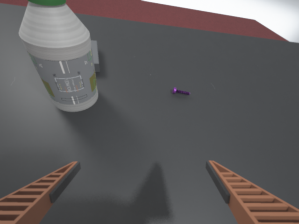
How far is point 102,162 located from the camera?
161mm

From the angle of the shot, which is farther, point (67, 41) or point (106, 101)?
point (106, 101)

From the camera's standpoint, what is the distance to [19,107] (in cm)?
18.5

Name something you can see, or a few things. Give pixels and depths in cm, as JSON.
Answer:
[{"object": "bottle", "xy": [60, 53], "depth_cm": 13.3}, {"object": "bolt", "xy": [179, 92], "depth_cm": 25.2}]

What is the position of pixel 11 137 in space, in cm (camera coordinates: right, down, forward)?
(-15.6, 2.9, 16.0)

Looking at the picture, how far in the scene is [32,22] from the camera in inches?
4.74

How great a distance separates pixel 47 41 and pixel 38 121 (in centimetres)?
10.4

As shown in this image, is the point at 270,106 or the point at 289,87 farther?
the point at 289,87

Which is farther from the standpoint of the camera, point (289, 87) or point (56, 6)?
point (289, 87)

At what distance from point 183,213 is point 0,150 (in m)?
0.201

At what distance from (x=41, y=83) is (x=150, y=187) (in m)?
0.218

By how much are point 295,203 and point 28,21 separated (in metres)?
0.338

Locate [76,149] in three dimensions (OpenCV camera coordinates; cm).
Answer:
(-8.4, 4.4, 16.4)

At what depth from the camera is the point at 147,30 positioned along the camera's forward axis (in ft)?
1.352

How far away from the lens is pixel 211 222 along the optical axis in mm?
143

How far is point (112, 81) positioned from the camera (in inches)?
9.80

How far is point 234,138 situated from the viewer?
0.216 meters

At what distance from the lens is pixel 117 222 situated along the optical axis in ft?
0.427
